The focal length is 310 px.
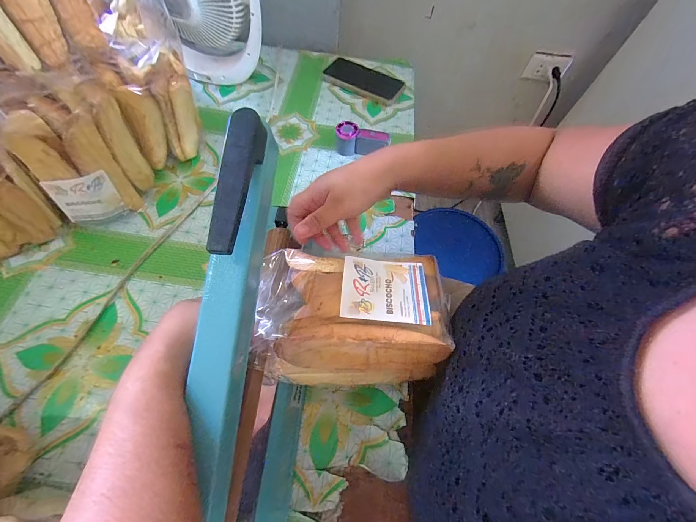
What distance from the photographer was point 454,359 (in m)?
0.242

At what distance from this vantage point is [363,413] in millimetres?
344

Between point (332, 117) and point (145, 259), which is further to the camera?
point (332, 117)

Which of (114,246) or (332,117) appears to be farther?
(332,117)

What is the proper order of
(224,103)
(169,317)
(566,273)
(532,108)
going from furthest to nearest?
(532,108) → (224,103) → (169,317) → (566,273)

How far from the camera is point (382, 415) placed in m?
0.343

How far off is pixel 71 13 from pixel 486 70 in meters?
1.078

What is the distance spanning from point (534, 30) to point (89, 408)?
1247mm

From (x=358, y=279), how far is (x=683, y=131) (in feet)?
0.798

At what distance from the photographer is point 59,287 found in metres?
0.398

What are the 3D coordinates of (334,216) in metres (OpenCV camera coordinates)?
(-0.013, -0.042, 0.285)

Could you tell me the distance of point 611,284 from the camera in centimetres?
18.5

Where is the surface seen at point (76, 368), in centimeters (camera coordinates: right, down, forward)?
(-31.6, 12.6, 35.5)

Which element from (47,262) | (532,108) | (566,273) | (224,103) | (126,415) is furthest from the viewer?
(532,108)

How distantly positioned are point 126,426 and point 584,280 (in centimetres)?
28.4

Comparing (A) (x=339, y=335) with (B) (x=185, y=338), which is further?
(A) (x=339, y=335)

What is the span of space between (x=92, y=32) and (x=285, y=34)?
679 mm

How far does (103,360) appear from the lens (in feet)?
1.189

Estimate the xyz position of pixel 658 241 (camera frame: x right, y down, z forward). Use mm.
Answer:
(178, -11, 175)

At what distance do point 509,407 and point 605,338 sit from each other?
68 millimetres

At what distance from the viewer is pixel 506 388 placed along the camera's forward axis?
0.196 metres

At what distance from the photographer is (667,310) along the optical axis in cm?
16.1

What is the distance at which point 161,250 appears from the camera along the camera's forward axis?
43.4 centimetres
